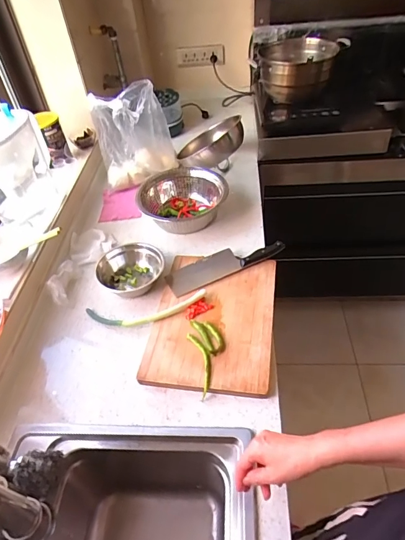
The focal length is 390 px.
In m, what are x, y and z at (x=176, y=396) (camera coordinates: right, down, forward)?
(-0.050, 0.241, 0.747)

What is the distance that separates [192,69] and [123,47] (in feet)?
1.01

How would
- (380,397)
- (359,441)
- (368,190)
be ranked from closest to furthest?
(359,441), (368,190), (380,397)

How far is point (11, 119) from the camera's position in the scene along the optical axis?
0.93 metres

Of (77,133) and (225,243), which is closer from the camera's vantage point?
(225,243)

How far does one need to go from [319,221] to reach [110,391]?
3.414 ft

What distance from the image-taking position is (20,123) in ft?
3.00

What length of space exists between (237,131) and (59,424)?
0.95 meters

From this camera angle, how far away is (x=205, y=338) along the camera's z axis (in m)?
0.81

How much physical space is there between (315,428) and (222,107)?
1.41 m

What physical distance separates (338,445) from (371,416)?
1.22 m

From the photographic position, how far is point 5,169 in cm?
92.1

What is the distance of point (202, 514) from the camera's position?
30.56 inches

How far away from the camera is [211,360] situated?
0.77 metres

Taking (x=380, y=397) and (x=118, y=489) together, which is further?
(x=380, y=397)

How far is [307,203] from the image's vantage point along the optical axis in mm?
1431

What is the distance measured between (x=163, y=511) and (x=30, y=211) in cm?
77.0

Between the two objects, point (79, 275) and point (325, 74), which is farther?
point (325, 74)

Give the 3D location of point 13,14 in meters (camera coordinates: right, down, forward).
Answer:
(-0.533, -0.723, 1.107)

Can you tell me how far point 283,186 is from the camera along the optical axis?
1.38m

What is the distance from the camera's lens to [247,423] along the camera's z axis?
27.39 inches

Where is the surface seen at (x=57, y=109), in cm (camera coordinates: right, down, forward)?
(-47.5, -52.6, 128.1)

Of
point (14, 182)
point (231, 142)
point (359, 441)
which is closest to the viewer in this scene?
point (359, 441)
